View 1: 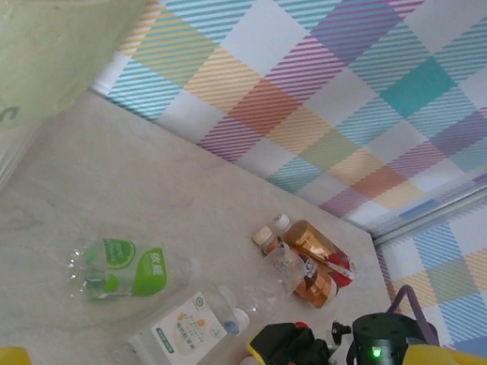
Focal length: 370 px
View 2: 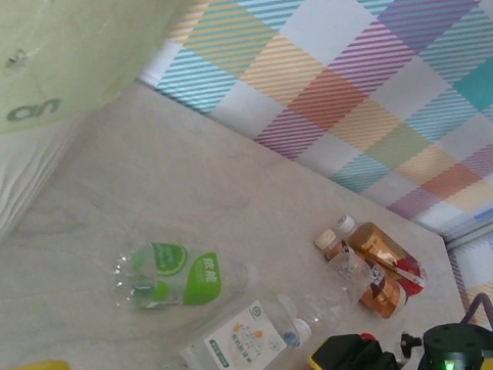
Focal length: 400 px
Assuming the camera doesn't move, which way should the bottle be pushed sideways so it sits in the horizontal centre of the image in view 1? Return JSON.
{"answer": "right"}
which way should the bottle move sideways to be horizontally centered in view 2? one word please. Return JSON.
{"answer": "right"}
